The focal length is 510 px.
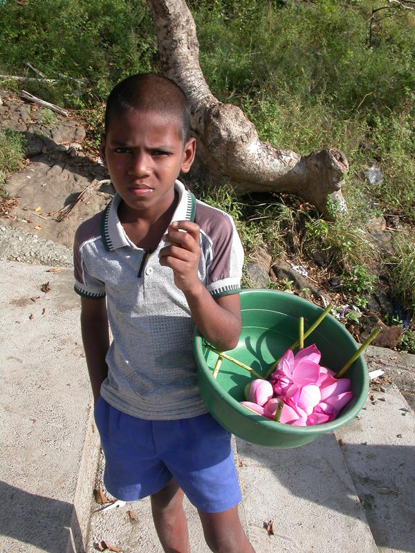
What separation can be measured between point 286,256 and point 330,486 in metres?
2.23

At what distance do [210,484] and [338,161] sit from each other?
3.15 meters

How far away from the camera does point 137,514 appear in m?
2.09

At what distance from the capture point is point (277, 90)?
5.66m

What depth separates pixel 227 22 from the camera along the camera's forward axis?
692cm

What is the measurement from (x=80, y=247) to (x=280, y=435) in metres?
0.72

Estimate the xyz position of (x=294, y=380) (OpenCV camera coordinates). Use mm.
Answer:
(231, 274, 1345)

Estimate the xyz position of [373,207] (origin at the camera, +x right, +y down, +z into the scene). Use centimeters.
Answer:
(154, -64, 473)

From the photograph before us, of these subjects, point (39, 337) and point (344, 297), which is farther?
point (344, 297)

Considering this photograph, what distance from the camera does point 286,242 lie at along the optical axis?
4379 millimetres

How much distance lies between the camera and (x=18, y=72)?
5.71 metres

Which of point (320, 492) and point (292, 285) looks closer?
point (320, 492)

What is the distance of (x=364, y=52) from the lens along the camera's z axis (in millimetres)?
6348

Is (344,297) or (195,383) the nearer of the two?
(195,383)

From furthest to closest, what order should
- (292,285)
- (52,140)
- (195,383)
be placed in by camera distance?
(52,140) > (292,285) > (195,383)

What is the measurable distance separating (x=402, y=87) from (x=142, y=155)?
5.43 meters

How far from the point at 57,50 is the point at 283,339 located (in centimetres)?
545

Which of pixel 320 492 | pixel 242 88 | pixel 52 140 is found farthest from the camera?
pixel 242 88

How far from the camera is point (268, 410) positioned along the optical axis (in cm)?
129

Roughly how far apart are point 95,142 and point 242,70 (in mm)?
2035

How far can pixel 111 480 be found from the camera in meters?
1.54

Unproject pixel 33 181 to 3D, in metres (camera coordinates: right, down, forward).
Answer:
(-1.49, -0.81, 4.37)

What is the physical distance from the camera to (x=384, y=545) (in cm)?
226
